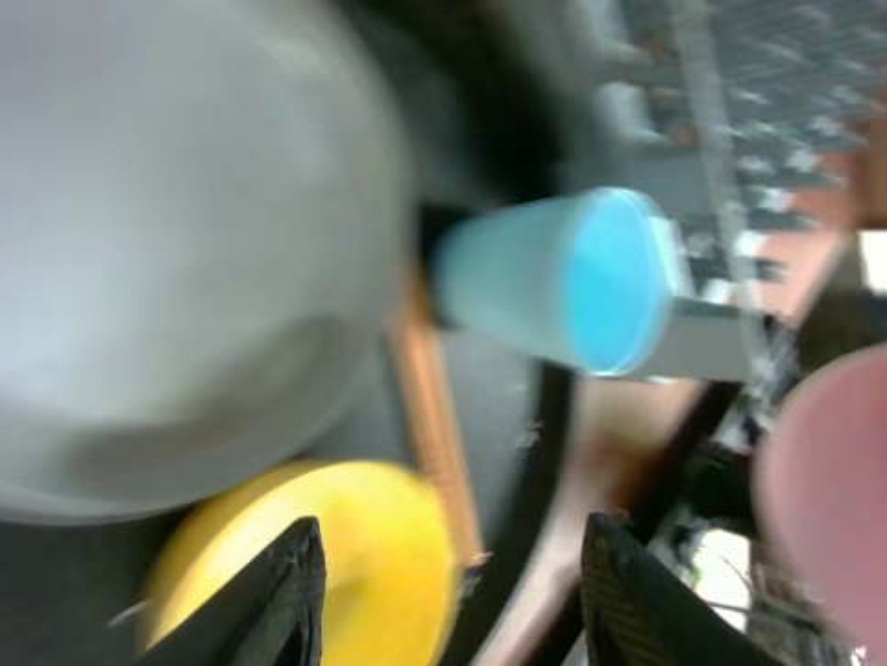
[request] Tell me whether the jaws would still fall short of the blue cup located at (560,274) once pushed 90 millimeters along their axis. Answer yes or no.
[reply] yes
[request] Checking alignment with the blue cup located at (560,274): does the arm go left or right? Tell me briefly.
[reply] Right for the blue cup located at (560,274).
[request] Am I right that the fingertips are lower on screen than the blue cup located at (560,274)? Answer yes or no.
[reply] Yes.
